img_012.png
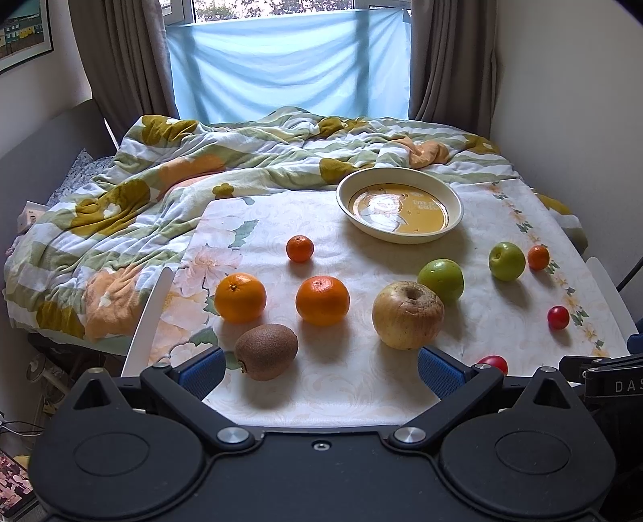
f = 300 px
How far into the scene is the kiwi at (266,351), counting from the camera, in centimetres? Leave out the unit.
26.2
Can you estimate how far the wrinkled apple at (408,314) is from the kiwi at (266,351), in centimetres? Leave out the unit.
13.4
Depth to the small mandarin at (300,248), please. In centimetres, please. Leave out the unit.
38.2
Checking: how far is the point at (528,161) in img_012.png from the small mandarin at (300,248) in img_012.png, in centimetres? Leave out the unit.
121.9
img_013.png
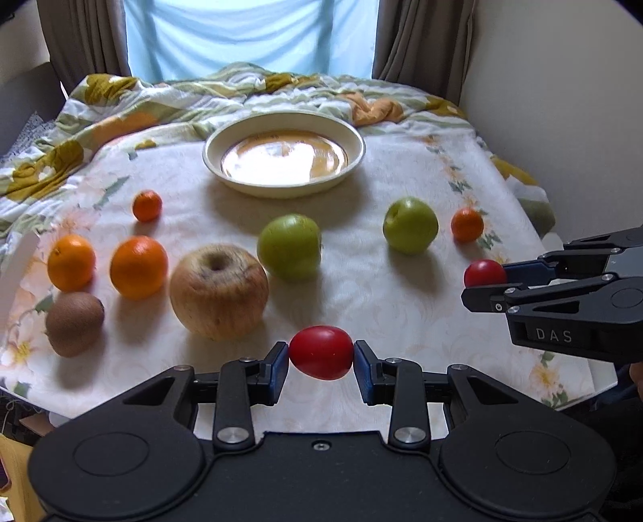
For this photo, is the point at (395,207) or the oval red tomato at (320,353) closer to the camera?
oval red tomato at (320,353)
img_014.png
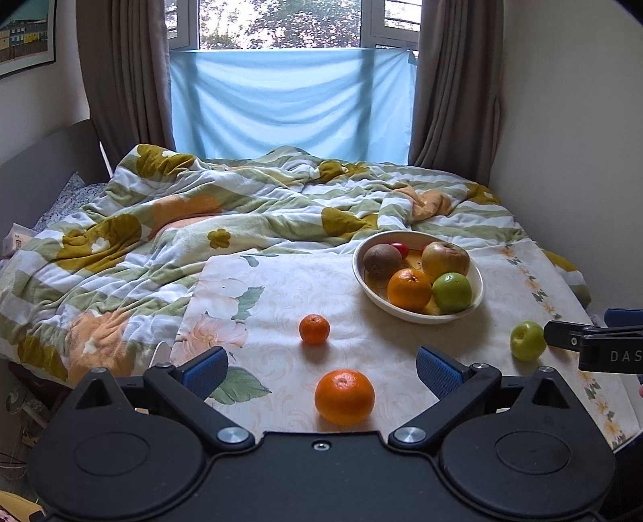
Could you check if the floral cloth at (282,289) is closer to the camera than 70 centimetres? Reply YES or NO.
YES
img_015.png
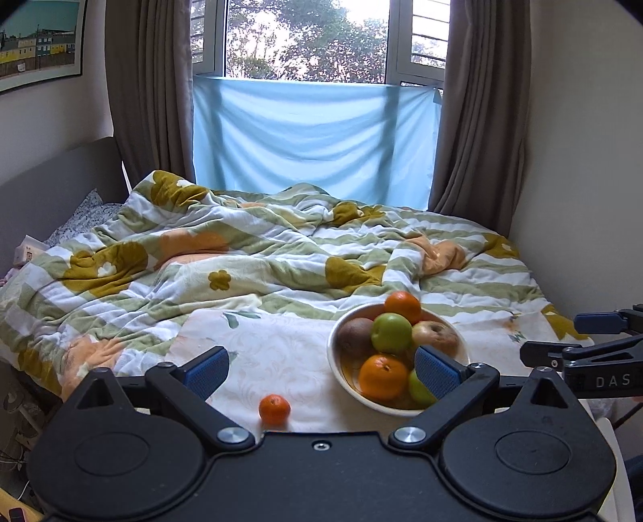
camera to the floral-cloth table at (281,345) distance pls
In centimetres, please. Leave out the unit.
41.2
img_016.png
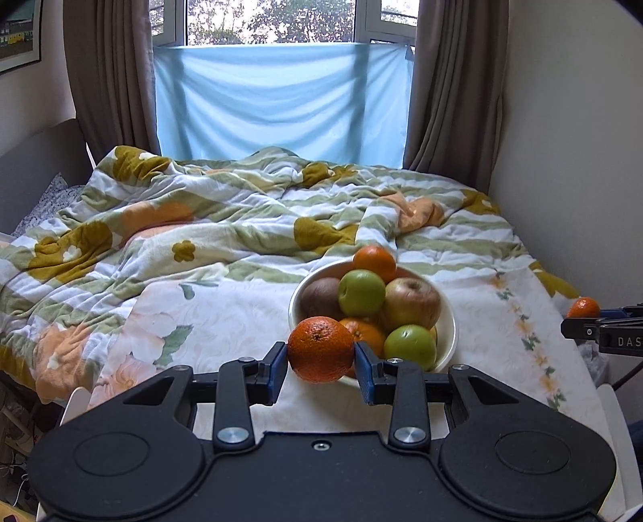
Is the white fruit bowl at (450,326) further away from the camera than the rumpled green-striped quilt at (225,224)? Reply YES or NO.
NO
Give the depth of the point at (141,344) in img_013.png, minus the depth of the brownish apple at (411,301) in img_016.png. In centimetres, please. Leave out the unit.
-9.8
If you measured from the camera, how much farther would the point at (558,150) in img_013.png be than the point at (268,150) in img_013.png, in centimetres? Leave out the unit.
27.9
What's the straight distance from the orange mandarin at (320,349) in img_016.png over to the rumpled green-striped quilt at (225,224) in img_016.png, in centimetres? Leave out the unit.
70.1
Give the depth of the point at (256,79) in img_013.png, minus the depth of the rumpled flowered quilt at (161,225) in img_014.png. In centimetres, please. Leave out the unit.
15.2
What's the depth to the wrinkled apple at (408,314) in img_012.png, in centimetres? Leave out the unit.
25.8
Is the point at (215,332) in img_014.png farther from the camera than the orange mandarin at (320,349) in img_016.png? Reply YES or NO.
YES
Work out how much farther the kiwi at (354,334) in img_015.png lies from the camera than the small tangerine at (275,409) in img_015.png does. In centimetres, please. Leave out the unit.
8.3
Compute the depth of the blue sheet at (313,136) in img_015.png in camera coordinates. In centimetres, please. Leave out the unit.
146.0
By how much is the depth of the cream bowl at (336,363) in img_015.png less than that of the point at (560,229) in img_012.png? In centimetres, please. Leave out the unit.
6.2
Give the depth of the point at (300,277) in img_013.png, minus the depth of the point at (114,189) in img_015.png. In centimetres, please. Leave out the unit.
-104.9
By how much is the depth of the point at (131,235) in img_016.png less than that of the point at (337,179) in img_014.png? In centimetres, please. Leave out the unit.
40.7
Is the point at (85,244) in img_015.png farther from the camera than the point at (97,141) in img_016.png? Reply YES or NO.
NO
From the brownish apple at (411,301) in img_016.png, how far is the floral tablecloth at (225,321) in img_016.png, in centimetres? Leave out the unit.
22.4
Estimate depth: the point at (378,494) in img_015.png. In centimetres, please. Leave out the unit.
4.2
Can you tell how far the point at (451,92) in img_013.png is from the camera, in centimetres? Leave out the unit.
121.5
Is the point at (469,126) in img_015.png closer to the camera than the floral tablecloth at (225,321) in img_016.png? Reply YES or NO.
NO
